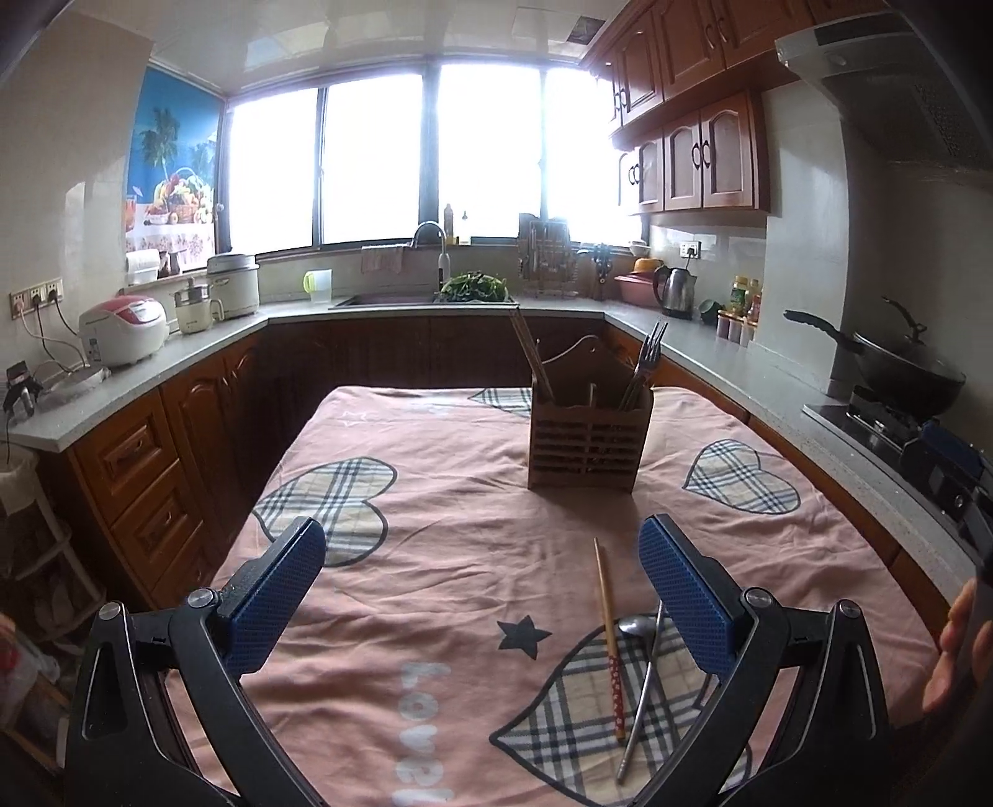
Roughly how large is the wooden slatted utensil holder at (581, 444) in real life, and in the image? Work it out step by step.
Physical size ≈ 19.2 cm
Opposite edges: (587, 487), (596, 336)
Size in pixels = sqrt((596 - 587)^2 + (487 - 336)^2) = 151 px
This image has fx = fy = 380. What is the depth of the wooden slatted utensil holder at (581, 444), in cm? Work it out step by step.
Depth = focal length * physical size / size in pixels = 380 * 19.2 / 151 = 48.3 cm
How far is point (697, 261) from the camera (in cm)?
155.7
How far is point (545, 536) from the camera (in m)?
0.39
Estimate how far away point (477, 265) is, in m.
1.91
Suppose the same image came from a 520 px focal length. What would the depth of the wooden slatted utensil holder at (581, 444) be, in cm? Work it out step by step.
Depth = focal length * physical size / size in pixels = 520 * 19.2 / 151 = 66.1 cm
